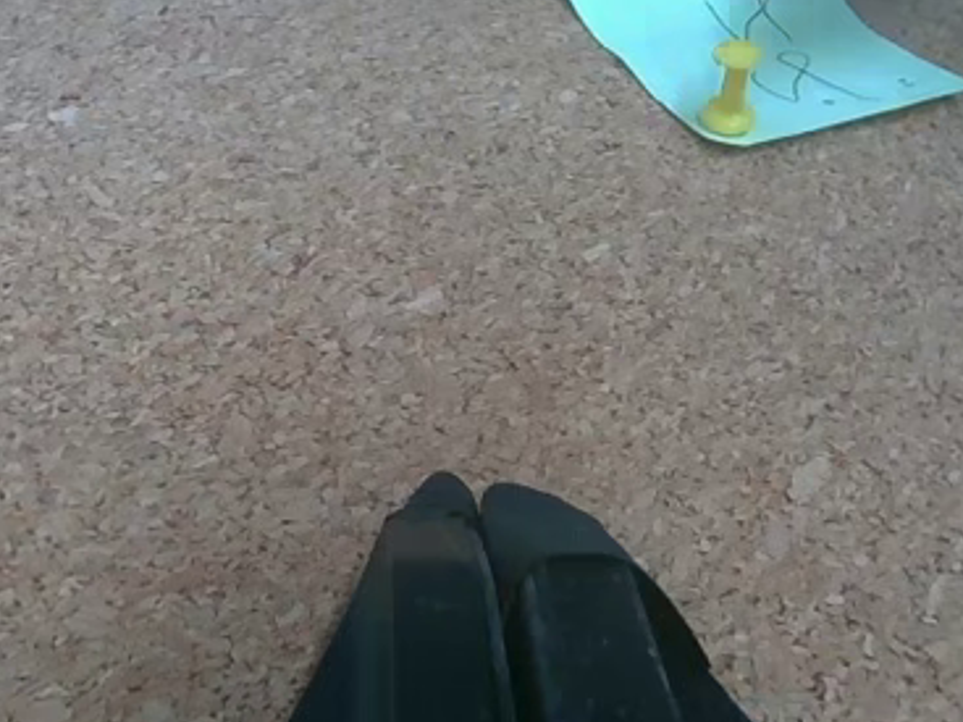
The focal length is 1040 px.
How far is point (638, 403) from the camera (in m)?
0.121
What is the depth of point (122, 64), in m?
0.156
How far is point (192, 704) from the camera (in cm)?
9.4
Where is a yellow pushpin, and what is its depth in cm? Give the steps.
Location: (728, 116)
Endpoints: (725, 135), (733, 41)
Span in the image = sqrt((733 - 725)^2 + (135 - 41)^2) = 94 px
Real span: about 1.3 cm
Depth = focal length * real span / span in the image = 1040 * 1.3 / 94 = 14.4 cm
